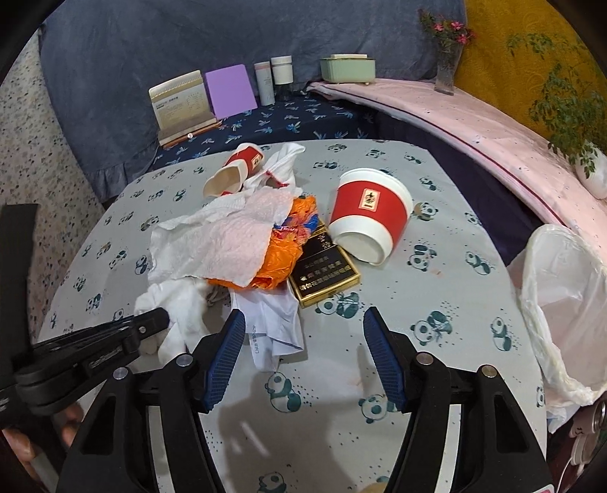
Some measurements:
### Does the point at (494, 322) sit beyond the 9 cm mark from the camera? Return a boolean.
true

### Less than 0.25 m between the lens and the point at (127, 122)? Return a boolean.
false

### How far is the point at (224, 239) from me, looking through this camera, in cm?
17.6 cm

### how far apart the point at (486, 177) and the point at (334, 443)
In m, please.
0.591 m

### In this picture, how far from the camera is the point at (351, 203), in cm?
20.5 cm

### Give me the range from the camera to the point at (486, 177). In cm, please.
41.1 cm

